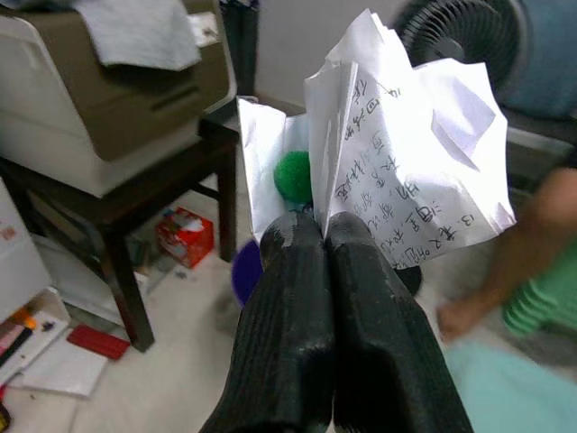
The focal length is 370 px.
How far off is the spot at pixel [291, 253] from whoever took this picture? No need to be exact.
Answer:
7 centimetres
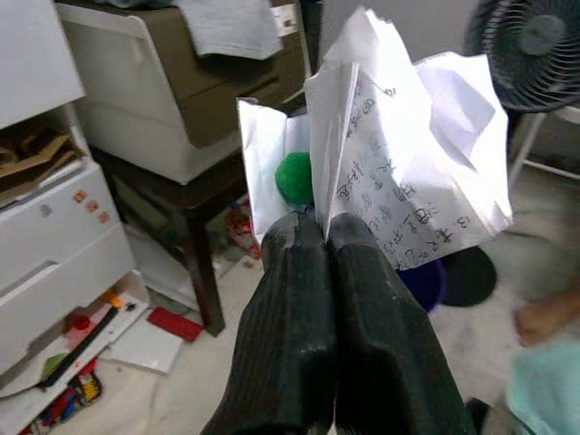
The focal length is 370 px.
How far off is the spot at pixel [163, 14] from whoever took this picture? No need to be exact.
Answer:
50 centimetres
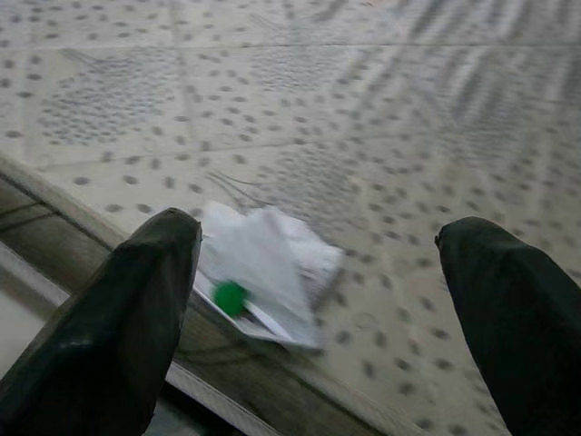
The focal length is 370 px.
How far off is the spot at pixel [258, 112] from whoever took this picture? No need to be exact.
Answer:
28 centimetres
